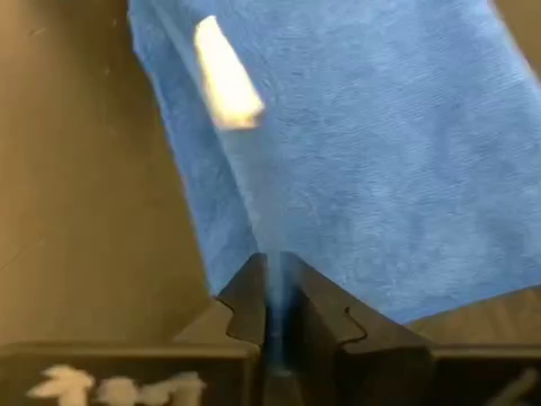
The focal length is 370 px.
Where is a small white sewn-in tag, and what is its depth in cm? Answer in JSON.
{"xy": [236, 105], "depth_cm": 14.1}
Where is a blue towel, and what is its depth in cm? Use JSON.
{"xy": [406, 175], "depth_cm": 13.0}
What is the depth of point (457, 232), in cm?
12.4
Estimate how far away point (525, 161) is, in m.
0.12
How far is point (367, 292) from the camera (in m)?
0.12
